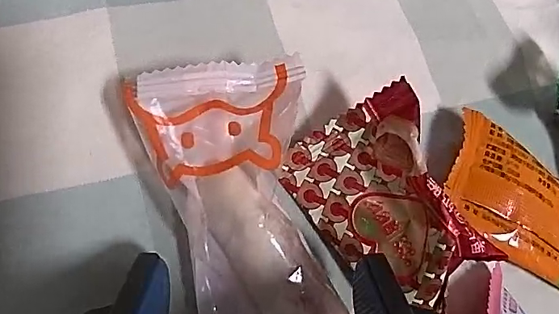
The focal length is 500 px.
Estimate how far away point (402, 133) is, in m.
0.13
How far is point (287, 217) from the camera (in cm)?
13.6
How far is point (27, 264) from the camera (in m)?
0.12
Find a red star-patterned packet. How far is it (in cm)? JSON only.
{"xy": [357, 175], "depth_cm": 13.6}
